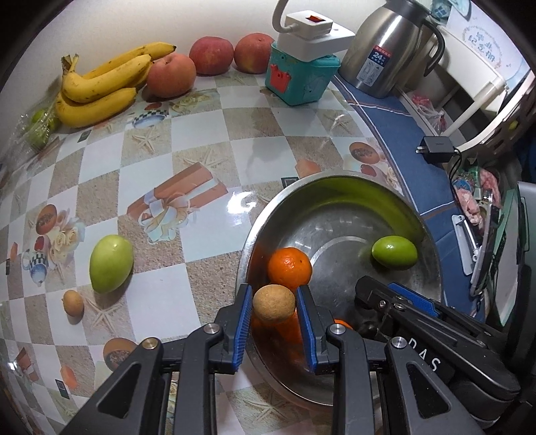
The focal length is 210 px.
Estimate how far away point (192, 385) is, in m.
0.047
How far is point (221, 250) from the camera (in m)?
0.180
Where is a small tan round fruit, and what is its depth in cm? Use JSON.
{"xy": [274, 303], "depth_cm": 11.6}
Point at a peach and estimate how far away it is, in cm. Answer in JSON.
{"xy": [171, 75], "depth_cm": 18.3}
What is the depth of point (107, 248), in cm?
12.6
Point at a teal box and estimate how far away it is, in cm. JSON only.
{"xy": [297, 80], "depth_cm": 21.0}
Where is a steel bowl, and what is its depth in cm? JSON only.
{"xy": [335, 187], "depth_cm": 19.7}
